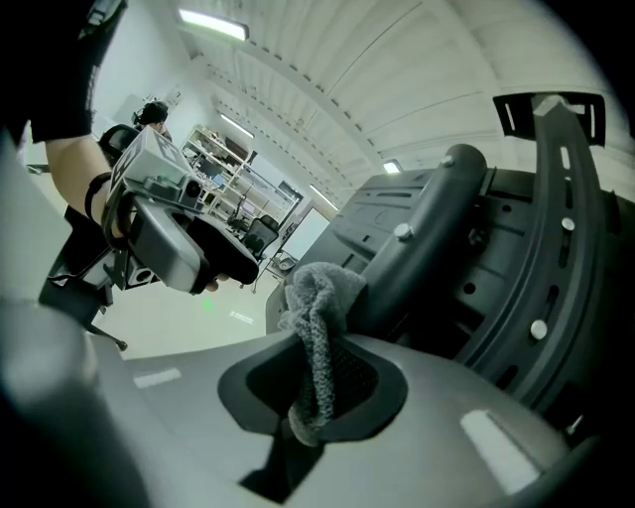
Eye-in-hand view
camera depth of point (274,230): 253 centimetres
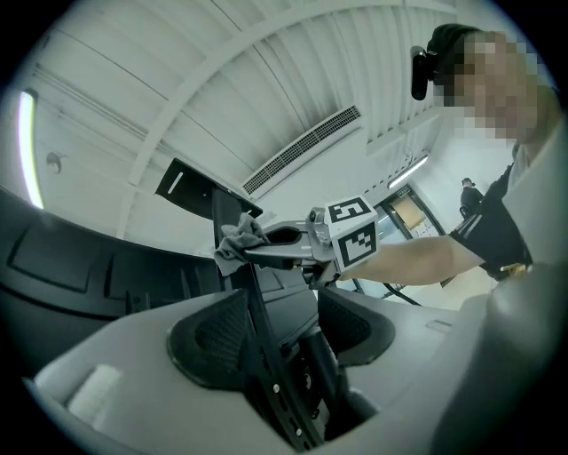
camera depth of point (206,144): 105 centimetres
